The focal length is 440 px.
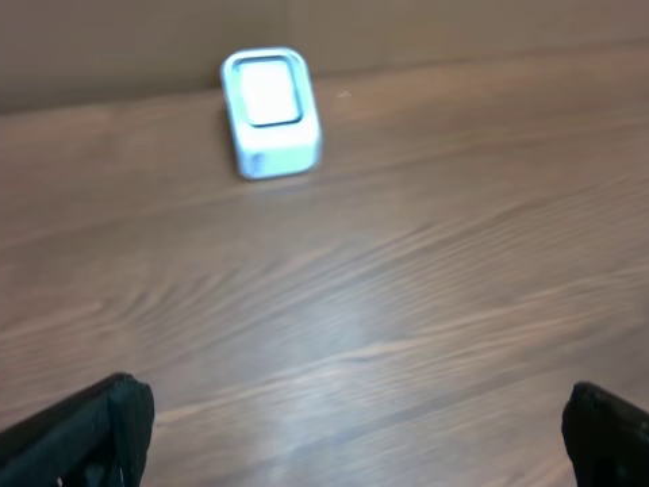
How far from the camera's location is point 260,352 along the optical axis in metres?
0.45

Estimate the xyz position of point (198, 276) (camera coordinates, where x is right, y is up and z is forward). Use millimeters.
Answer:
(-133, -35, 475)

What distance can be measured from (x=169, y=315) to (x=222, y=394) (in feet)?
0.32

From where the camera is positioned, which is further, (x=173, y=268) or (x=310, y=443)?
(x=173, y=268)

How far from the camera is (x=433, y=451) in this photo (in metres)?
0.43

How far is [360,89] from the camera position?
2.024 feet

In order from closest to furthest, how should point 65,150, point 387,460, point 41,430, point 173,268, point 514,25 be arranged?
point 41,430 < point 387,460 < point 173,268 < point 65,150 < point 514,25

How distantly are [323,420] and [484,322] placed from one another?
0.688 ft

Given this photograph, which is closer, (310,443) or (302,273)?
(310,443)

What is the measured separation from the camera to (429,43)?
620 mm

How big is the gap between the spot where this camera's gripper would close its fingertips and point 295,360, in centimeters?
36.6

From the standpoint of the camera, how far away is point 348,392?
44.1 centimetres

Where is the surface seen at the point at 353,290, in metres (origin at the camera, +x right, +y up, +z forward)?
(0.033, -0.052, 0.488)

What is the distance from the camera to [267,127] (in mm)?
487

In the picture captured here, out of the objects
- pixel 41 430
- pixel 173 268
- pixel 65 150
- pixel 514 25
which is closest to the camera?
pixel 41 430

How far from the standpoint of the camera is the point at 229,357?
0.44m

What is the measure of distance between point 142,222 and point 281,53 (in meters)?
0.24

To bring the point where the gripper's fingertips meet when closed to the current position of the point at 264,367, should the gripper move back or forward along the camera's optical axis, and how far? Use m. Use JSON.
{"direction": "forward", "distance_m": 0.348}

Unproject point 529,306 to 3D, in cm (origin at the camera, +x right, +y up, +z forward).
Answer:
(24.3, -7.5, 50.4)

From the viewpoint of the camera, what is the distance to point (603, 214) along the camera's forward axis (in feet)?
1.89

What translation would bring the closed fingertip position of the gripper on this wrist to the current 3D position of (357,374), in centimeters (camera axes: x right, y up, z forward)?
(2.9, -10.0, 35.5)

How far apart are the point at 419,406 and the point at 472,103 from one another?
435mm

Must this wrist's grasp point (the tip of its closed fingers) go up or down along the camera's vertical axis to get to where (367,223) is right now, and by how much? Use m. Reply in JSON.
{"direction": "up", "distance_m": 0.057}

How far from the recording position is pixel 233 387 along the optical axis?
1.417 ft

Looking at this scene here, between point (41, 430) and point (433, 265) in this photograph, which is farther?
point (433, 265)

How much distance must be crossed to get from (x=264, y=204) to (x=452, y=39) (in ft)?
1.22

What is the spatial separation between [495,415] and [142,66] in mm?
566
